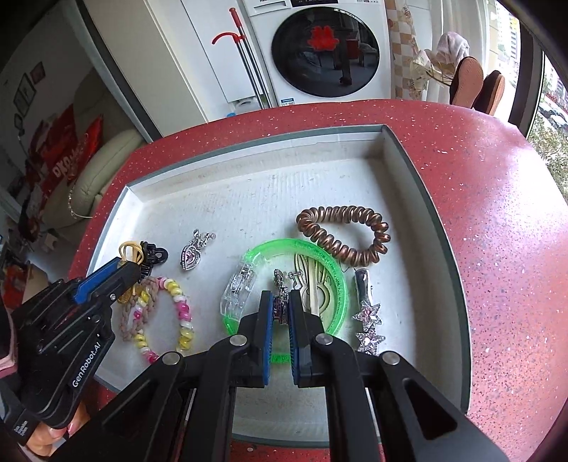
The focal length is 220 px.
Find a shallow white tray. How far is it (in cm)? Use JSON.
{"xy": [400, 149], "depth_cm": 13.4}
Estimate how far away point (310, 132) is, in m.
0.168
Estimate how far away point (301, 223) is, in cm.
13.8
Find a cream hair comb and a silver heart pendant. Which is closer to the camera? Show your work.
Cream hair comb: at (312, 284), depth ≈ 13.0 cm
Silver heart pendant: at (192, 257), depth ≈ 16.0 cm
Comparison: 13.0 < 16.0
Closer: cream hair comb
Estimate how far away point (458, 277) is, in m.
0.081
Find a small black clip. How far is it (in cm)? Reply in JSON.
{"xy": [153, 252], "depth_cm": 16.7}
